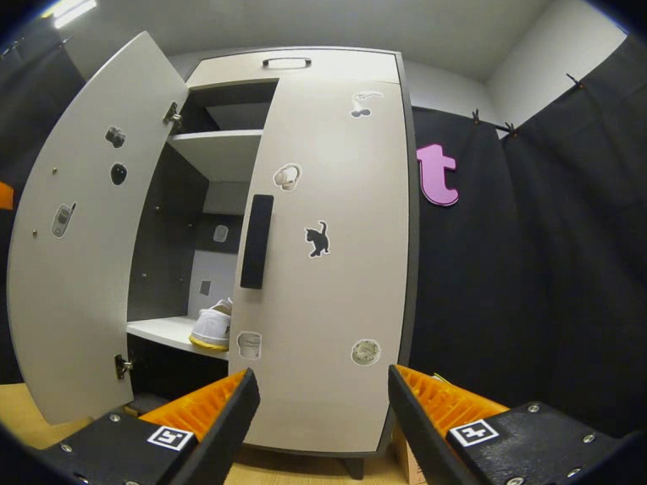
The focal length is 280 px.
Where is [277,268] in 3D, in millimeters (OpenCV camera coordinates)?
(-69, 45, 400)

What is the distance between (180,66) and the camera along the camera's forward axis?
5.405 feet

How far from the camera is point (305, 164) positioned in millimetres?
433

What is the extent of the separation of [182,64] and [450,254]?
261.1cm

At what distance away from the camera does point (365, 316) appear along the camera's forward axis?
38.2 centimetres

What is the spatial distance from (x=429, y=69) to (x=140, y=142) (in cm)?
240.3

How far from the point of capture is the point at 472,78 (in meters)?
1.781

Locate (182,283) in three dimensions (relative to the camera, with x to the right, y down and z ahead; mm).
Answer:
(-384, 129, 661)

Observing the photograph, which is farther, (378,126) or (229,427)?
(378,126)

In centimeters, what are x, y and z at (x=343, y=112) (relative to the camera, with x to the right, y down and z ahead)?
(3.9, -27.8, 45.9)

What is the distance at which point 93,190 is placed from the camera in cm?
30.5

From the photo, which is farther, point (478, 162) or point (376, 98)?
point (478, 162)

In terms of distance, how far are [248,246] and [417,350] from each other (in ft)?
2.283

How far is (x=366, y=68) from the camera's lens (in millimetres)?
499

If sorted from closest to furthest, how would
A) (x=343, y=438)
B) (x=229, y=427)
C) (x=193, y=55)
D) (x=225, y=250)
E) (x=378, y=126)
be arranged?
(x=229, y=427) < (x=343, y=438) < (x=378, y=126) < (x=225, y=250) < (x=193, y=55)

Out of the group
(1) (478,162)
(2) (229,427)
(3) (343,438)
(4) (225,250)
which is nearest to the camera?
(2) (229,427)

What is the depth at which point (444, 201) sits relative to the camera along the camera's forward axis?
911 millimetres

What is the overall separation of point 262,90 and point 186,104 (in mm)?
190

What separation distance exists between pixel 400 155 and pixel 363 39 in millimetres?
2092

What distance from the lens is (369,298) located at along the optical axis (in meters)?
0.387

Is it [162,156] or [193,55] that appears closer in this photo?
[162,156]

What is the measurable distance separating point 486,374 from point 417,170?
2.729 feet

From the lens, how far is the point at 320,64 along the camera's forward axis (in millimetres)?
506
